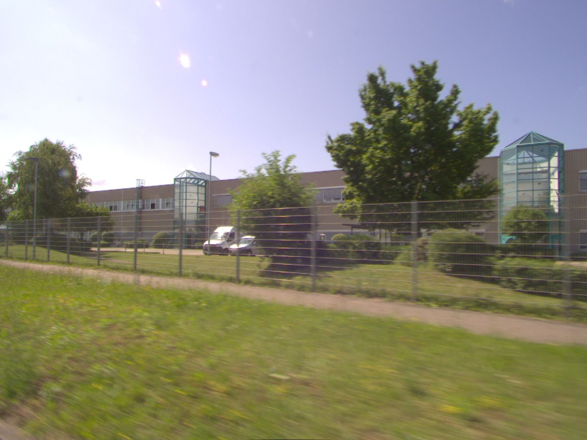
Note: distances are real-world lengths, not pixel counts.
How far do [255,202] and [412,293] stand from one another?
18.8 feet

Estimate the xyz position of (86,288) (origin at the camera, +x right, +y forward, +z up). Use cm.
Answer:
(-513, 878, -162)

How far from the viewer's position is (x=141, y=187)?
2492 inches

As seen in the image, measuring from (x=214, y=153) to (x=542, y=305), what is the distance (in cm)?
2526

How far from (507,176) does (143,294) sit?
45.7 m

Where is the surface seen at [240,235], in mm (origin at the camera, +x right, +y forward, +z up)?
(-1537, 10340, -441)

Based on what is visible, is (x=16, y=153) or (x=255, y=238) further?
(x=16, y=153)

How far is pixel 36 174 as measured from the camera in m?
27.5

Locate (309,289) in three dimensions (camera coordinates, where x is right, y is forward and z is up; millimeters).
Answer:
(401, 8925, -1652)

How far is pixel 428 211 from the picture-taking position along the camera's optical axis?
15.7 m

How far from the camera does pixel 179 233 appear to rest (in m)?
11.8

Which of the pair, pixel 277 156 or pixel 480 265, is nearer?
pixel 480 265

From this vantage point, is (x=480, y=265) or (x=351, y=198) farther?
(x=351, y=198)

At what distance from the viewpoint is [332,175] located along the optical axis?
46708mm

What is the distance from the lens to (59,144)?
28850 millimetres

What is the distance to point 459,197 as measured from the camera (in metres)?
19.1

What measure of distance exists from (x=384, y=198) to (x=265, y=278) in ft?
23.9

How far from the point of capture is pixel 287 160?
12.1 m

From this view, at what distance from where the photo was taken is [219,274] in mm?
10664

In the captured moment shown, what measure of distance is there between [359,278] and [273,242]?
3.64 m

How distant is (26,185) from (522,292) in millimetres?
35558

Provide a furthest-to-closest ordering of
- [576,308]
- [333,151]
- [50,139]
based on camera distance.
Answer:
[50,139], [333,151], [576,308]

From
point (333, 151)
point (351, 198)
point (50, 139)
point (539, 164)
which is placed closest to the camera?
point (333, 151)
